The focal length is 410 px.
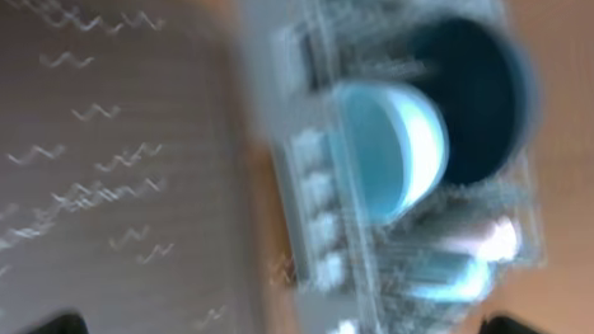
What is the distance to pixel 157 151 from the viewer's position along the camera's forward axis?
1.120 feet

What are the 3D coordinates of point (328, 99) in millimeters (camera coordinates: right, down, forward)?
(27, -59, 367)

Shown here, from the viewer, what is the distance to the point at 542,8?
30.48 inches

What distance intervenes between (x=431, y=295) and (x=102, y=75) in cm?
47.0

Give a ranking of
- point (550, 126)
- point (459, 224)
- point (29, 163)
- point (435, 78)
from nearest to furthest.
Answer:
point (29, 163) < point (435, 78) < point (459, 224) < point (550, 126)

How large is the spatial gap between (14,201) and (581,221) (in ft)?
2.87

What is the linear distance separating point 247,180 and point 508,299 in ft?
2.41

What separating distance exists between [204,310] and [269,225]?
0.353 feet

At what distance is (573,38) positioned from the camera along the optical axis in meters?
0.75

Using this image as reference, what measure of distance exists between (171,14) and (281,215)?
21.9 cm

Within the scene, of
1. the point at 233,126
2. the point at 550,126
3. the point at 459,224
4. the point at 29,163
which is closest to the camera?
the point at 29,163

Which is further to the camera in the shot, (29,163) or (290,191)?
(290,191)

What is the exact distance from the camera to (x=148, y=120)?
338 mm

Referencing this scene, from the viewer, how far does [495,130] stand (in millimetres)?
448

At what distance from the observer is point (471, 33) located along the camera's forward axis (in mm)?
449

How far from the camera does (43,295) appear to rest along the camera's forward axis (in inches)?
10.65

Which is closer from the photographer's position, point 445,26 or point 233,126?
point 233,126

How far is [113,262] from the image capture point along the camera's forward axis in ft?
1.00

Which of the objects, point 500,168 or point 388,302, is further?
point 388,302

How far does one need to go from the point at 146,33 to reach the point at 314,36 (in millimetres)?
143

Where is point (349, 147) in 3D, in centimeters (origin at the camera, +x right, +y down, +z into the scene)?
(4.6, -1.6, 36.9)

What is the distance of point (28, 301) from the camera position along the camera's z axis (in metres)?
0.26

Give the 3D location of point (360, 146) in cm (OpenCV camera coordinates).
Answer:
(5.6, -1.8, 36.8)
